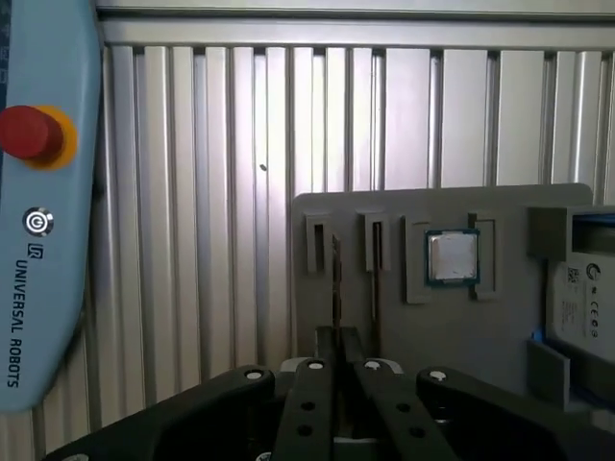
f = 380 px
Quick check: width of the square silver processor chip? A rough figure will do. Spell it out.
three centimetres

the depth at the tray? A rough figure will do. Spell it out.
twenty-six centimetres

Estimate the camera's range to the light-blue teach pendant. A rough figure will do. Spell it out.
twenty-two centimetres

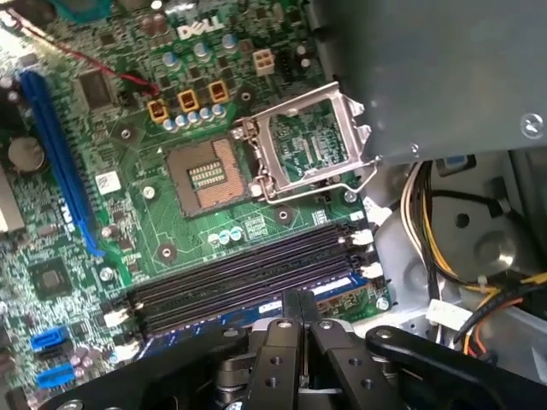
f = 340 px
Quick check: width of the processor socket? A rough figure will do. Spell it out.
four centimetres

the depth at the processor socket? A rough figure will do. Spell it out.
twenty centimetres

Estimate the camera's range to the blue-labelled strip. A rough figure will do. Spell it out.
nineteen centimetres

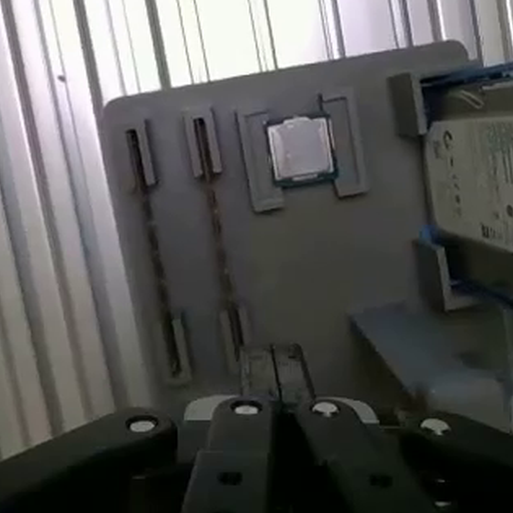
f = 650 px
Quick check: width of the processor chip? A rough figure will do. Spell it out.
three centimetres

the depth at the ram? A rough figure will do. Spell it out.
thirty-six centimetres

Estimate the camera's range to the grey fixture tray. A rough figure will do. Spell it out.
thirty-seven centimetres

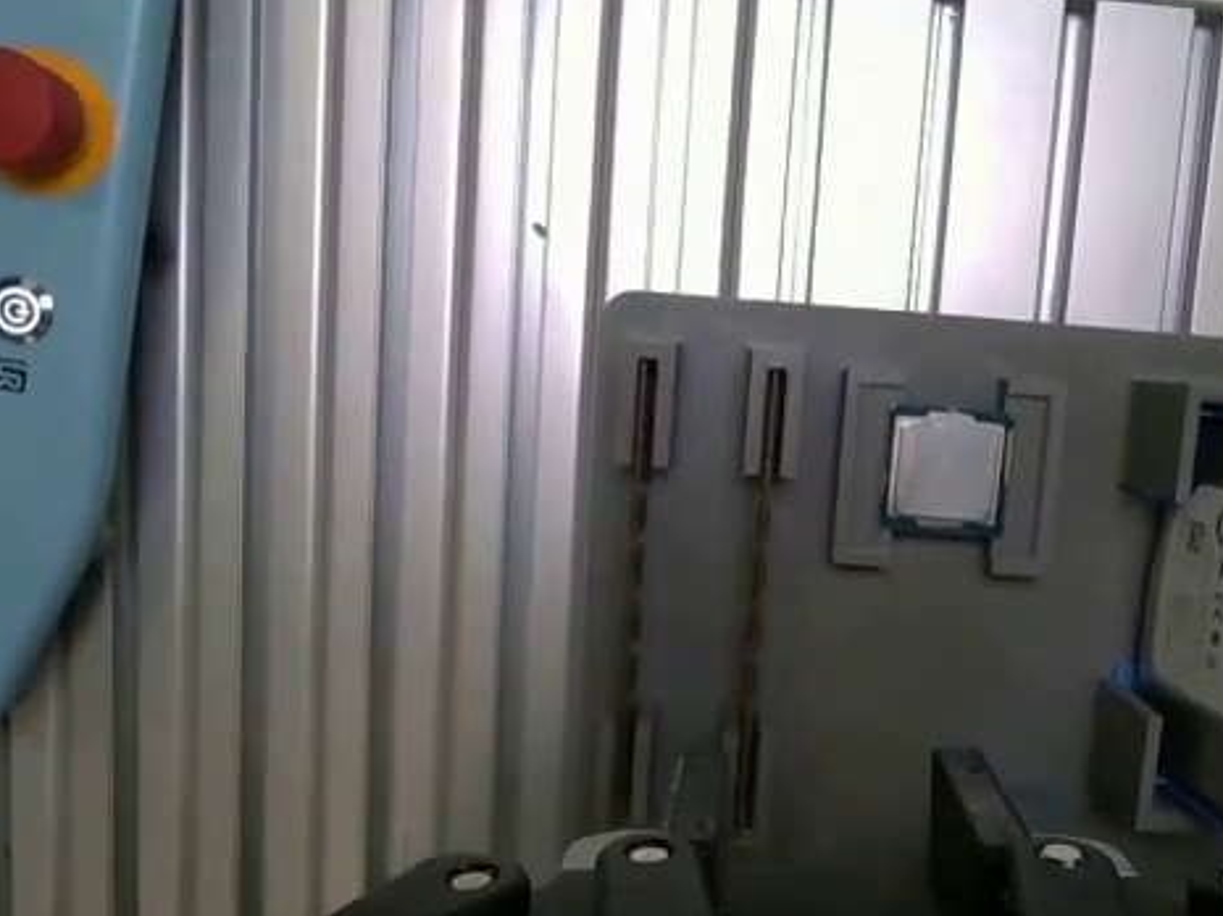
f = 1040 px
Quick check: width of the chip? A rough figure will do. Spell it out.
three centimetres

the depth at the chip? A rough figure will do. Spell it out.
thirty centimetres

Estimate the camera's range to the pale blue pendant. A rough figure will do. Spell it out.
twenty-eight centimetres

